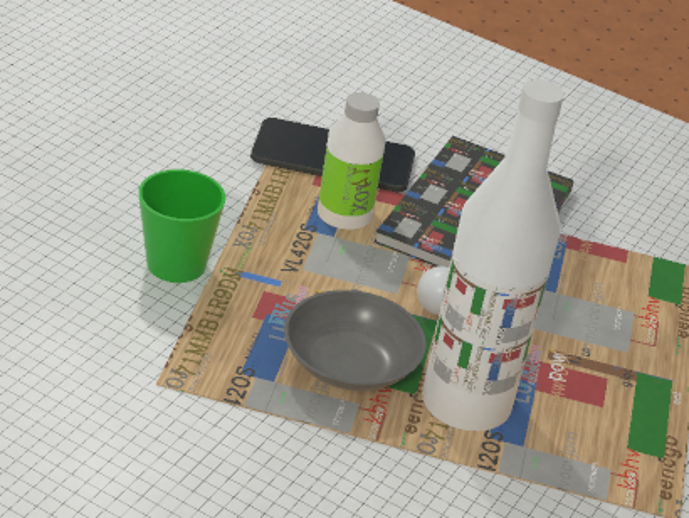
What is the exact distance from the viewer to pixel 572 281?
57.57 inches

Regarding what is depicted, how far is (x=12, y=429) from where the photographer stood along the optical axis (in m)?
1.226

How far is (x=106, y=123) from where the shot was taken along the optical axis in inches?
61.64

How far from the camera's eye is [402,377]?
128.5 cm

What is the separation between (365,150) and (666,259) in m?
0.313

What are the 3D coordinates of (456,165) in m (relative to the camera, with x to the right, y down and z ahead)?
(0.109, -0.091, 1.563)

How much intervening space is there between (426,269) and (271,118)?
0.835ft

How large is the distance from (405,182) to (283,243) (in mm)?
155

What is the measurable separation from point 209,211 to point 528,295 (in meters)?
0.326

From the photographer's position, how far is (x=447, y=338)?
124.9 cm

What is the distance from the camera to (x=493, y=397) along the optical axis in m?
1.268

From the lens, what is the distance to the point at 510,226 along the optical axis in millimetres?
1170

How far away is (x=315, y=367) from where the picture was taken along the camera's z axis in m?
1.316

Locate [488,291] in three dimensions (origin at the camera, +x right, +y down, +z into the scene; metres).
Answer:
(0.108, 0.025, 1.201)

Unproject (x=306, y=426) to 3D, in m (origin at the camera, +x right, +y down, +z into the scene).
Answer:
(-0.030, 0.133, 1.270)

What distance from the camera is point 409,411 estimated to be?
129.7cm

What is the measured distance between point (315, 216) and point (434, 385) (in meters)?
0.269
